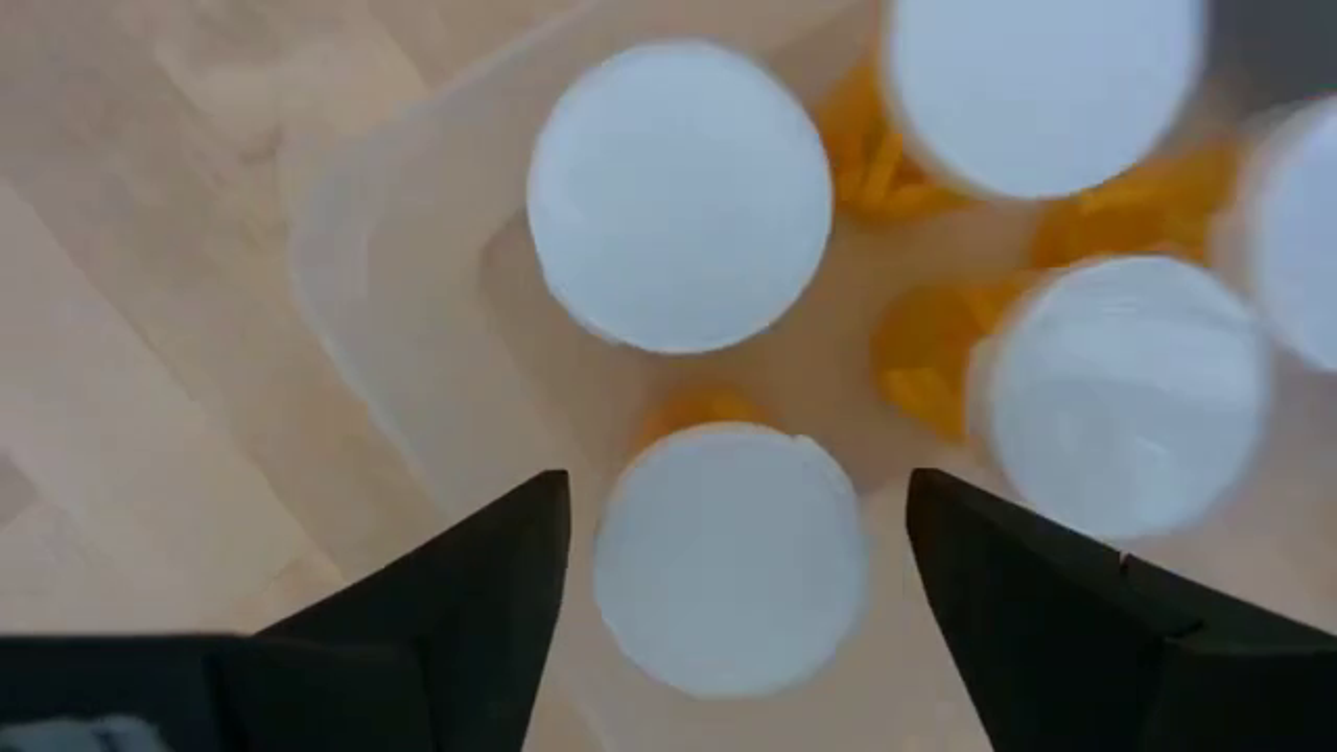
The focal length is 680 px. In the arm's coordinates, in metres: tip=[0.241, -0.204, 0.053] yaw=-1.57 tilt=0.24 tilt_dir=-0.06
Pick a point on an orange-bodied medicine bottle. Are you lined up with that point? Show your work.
Orange-bodied medicine bottle: at (730, 552)
Where the gripper would land: (736, 494)
Error right in the image ≈ -0.002 m
Error up in the image ≈ -0.008 m
Image right, in the arm's axes = (cos(yaw), sin(yaw)) = (cos(-1.57), sin(-1.57)) = (0.001, -1.000)
Image up, in the arm's axes = (-sin(yaw), cos(yaw)) = (1.000, 0.001)
Move = error right · image right + error up · image up = -0.002 · (0.001, -1.000) + (-0.008) · (1.000, 0.001) = (-0.008, 0.002) m
Goal = tip + move = (0.241, -0.204) + (-0.008, 0.002) = (0.233, -0.202) m
Length of the move = √((-0.008)² + 0.002²) = 0.008 m
Lined up (within 0.02 m)? 0.008 < 0.02, so yes
